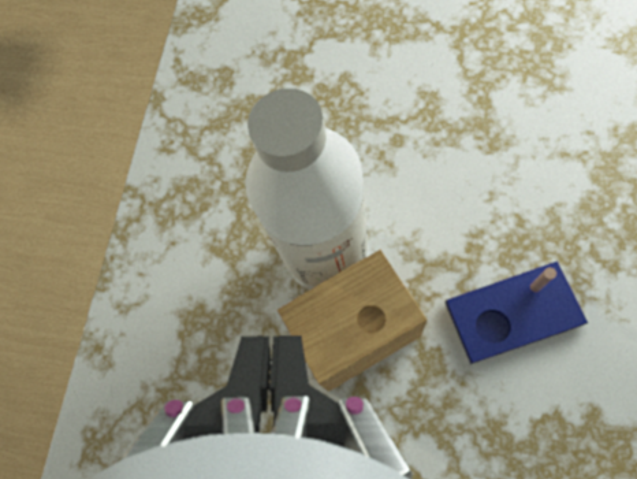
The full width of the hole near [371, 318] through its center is 1.6 cm.
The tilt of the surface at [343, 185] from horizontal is 64°.
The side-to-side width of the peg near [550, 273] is 0.6 cm.
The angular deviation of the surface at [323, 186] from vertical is 26°.
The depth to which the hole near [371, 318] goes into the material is 0.4 cm.
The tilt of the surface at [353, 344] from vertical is 90°.
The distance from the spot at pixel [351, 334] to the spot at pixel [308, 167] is 10.3 cm.
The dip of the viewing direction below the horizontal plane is 68°.
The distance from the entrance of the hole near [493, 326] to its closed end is 0.7 cm.
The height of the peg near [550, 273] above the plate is 2.9 cm.
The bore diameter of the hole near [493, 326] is 2.1 cm.
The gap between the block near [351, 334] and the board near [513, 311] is 2.2 cm.
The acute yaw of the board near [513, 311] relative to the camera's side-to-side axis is 18°.
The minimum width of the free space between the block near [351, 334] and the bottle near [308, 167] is 0.4 cm.
